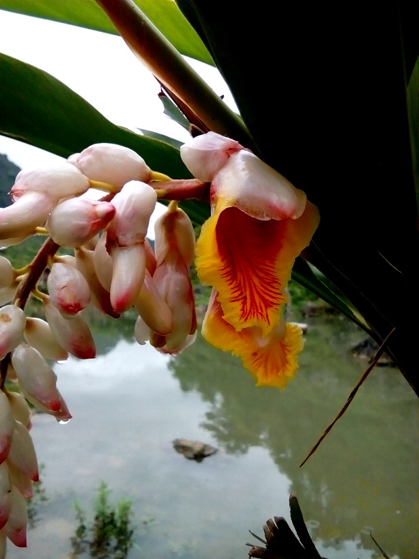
<question>Estimate depth: the shell ginger flower seen at column 249, row 254. [m] Digits only.</question>
<answer>0.198</answer>
<question>how long the shell ginger flower seen at column 249, row 254 is (m)? Digits only.</question>
<answer>0.075</answer>
<question>Could you figure out which of the pink-tipped bud seen at column 175, row 302 and the brown stem seen at column 350, row 396 is farther away?</question>
<answer>brown stem</answer>
